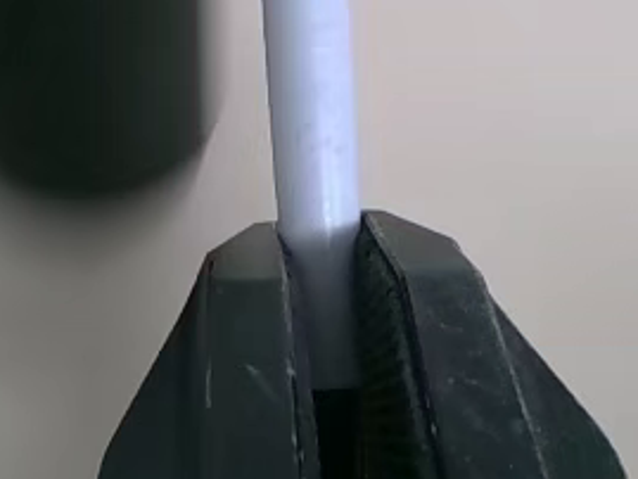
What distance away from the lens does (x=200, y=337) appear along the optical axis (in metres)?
0.073

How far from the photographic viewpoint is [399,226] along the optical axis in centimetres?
8.9

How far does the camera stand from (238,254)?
0.279ft

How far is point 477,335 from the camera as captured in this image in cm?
7.2

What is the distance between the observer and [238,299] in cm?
7.5

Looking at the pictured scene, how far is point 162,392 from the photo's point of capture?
70mm

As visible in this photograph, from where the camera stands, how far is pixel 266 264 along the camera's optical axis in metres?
0.082

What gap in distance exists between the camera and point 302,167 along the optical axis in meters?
0.092

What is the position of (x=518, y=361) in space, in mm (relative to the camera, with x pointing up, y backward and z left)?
(-9, -72, -15)

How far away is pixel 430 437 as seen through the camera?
2.57 inches
